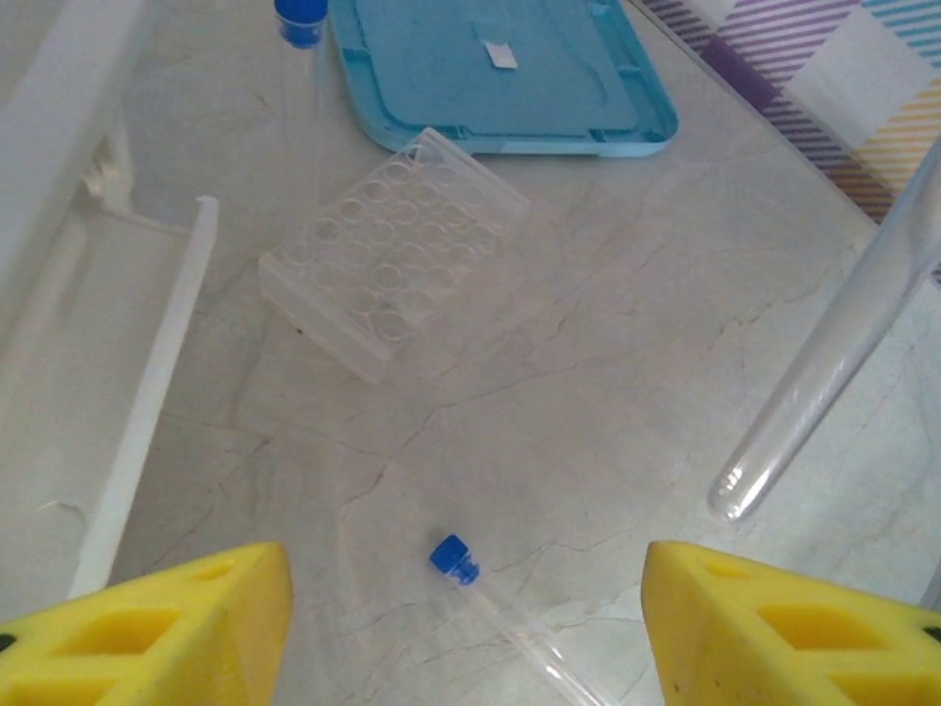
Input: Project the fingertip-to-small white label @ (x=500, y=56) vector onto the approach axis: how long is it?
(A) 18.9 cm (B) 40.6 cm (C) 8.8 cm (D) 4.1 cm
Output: (B)
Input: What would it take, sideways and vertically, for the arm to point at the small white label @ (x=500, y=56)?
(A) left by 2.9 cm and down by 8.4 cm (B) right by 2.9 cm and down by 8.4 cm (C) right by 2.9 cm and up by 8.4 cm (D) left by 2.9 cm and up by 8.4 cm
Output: (C)
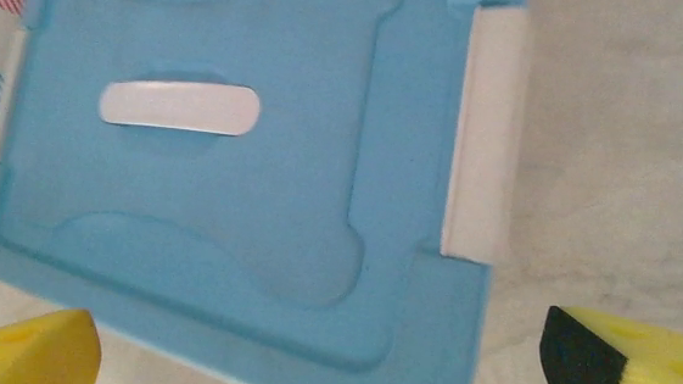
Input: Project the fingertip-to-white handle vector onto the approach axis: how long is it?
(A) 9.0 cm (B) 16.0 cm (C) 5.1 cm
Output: (B)
